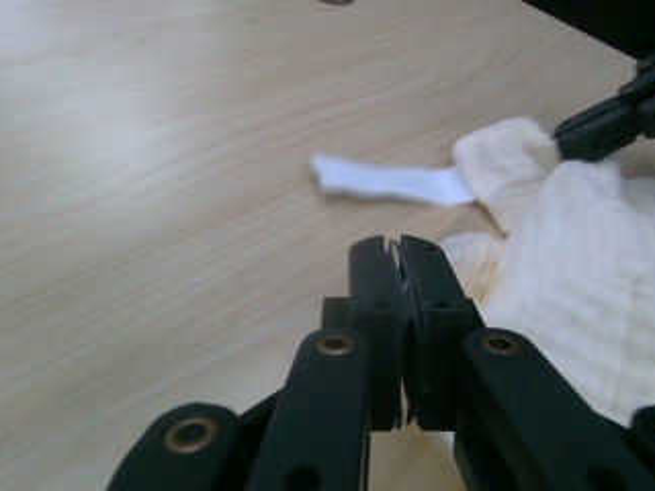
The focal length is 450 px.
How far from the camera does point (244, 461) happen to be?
0.06m

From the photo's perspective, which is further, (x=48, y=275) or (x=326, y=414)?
(x=48, y=275)

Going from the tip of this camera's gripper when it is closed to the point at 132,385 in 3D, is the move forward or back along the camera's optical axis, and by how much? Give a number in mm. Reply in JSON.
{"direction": "forward", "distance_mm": 46}

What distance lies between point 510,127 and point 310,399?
0.875ft

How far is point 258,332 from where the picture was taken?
0.18m

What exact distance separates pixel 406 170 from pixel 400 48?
16.7 cm

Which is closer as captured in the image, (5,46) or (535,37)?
(5,46)

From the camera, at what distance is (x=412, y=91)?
0.33 meters

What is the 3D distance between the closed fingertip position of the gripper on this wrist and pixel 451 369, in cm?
3.9

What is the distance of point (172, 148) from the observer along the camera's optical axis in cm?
24.2

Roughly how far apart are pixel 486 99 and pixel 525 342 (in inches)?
12.53

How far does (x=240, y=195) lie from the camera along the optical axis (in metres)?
0.23

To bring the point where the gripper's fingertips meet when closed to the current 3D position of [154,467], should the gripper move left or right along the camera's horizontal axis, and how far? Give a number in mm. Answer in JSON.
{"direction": "left", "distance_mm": 36}

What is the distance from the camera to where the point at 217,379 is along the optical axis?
0.17m

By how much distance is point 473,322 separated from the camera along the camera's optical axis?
0.255 feet

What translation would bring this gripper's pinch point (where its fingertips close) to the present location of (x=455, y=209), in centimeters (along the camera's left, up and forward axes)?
(-5.8, 2.8, 13.8)

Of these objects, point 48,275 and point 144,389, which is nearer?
point 144,389

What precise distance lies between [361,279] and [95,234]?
153 mm

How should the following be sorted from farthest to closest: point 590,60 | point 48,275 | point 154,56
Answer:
point 590,60 > point 154,56 > point 48,275

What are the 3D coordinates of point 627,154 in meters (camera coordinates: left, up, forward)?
(-0.229, 0.070, 0.326)

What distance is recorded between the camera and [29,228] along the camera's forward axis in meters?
0.19

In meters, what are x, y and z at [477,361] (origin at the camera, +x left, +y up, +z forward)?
(-0.023, -0.017, 0.066)

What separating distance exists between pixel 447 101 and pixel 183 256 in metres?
0.23

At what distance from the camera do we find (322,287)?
0.656ft

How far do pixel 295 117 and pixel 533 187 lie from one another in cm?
14.9

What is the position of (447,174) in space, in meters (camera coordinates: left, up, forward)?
(-0.073, 0.043, 0.267)

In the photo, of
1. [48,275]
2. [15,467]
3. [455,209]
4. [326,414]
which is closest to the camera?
[326,414]
